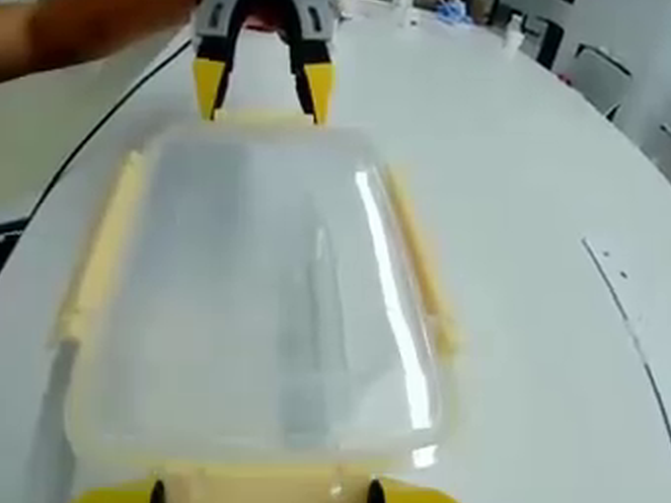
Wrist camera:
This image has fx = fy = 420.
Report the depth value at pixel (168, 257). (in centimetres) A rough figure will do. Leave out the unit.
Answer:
23
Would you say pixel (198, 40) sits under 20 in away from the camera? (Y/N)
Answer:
Y
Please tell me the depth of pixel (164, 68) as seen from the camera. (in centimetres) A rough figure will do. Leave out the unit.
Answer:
57
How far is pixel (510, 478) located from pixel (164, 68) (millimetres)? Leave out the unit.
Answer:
663
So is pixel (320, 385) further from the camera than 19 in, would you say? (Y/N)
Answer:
N
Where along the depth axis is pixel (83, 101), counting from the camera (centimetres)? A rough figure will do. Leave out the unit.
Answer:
222
